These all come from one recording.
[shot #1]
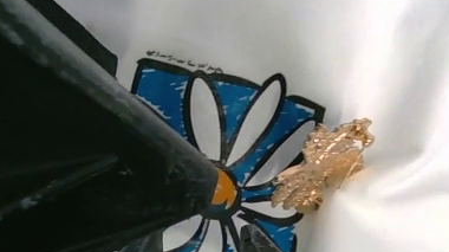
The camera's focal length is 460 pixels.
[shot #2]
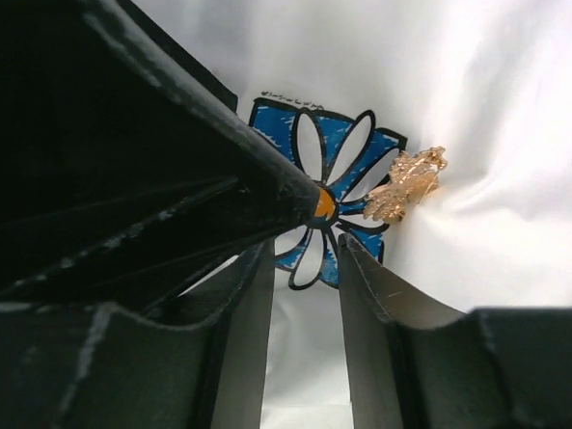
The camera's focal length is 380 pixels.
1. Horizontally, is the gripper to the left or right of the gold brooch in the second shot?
left
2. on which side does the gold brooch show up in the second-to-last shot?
right
